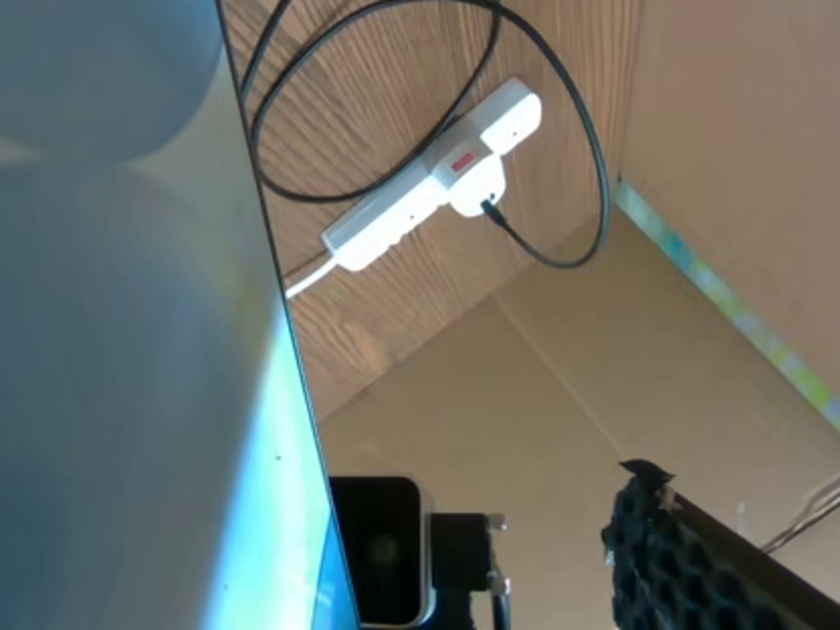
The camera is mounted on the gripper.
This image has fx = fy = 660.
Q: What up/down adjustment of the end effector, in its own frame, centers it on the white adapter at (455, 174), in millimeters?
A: down: 72 millimetres
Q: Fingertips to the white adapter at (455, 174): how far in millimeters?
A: roughly 426 millimetres
